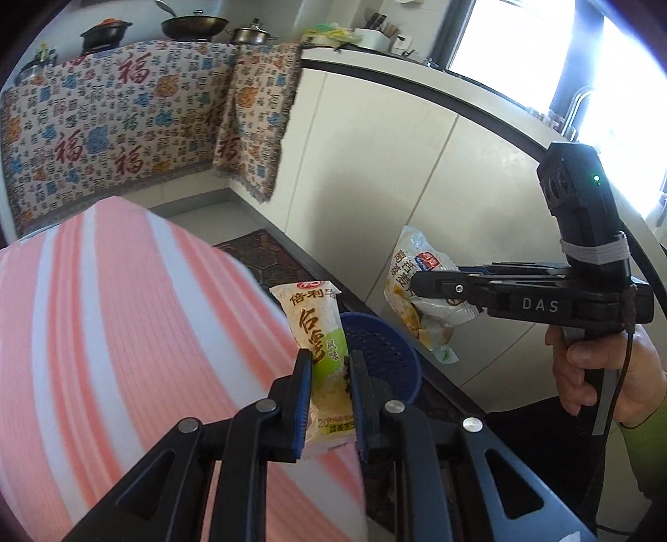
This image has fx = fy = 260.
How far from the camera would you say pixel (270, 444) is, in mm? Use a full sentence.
In this image, the depth of pixel (270, 444) is roughly 63mm.
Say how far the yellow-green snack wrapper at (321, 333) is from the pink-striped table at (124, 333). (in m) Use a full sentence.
As the crow flies, the yellow-green snack wrapper at (321, 333) to the pink-striped table at (124, 333) is 0.194m.
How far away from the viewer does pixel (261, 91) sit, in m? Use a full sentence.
Pixel (261, 91) sits 0.683m from the camera.
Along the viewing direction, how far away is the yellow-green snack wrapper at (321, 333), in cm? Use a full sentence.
The depth of the yellow-green snack wrapper at (321, 333) is 11.9cm.
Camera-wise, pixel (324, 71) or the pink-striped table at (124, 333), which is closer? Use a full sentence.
Weighing pixel (324, 71) against the pink-striped table at (124, 333) for camera distance, the nearer is the pink-striped table at (124, 333).
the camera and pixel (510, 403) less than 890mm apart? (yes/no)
Yes.
